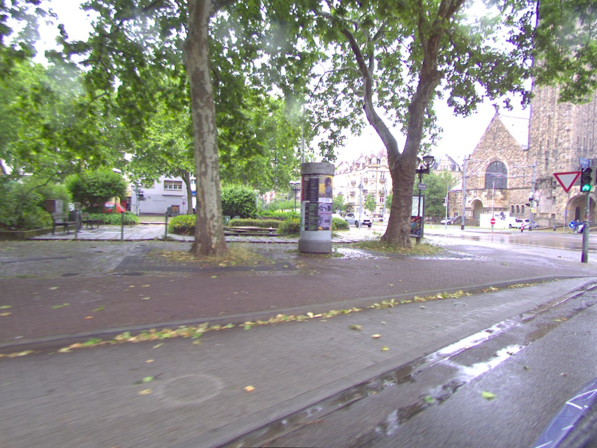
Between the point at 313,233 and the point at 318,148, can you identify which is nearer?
the point at 313,233

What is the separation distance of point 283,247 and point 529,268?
7.39m

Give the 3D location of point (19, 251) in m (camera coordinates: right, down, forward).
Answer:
(-7.62, 0.72, 9.75)

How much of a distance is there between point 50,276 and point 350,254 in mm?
8233

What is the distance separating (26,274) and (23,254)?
2.69 meters

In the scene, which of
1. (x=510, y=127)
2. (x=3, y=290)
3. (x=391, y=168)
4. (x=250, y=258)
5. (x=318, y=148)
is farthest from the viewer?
(x=510, y=127)

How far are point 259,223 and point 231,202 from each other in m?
5.81

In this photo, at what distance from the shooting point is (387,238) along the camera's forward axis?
14440 millimetres

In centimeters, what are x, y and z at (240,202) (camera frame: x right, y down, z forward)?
(-453, -160, 2888)

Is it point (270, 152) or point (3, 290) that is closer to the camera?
point (3, 290)

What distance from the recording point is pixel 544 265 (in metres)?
11.5

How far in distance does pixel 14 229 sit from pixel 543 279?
56.8 feet

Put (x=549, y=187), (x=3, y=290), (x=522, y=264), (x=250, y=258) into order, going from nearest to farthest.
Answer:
(x=3, y=290)
(x=250, y=258)
(x=522, y=264)
(x=549, y=187)

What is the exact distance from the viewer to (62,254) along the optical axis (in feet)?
30.7

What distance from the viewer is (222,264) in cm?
868

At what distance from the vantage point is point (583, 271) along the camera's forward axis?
1051 cm

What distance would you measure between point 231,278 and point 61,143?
11380 mm

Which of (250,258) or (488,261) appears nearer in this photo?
(250,258)

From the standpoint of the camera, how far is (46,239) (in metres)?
12.3

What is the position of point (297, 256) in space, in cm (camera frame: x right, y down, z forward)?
(-5, 93, 1105)

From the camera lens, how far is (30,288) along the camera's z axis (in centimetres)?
576

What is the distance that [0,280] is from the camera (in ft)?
20.3

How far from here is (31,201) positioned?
1422cm
